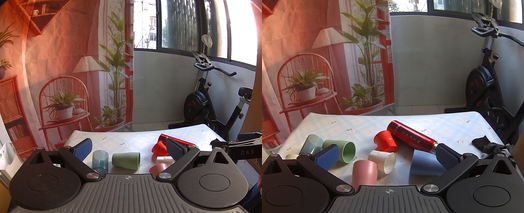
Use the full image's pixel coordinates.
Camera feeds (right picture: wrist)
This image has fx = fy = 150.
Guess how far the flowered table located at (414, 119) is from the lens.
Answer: approximately 65.1 centimeters
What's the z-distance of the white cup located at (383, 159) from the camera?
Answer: approximately 38.8 centimeters
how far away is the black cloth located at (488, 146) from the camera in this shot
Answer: approximately 42.7 centimeters
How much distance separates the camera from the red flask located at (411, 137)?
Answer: approximately 46.8 centimeters
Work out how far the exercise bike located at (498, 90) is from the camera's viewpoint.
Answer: approximately 90.2 centimeters
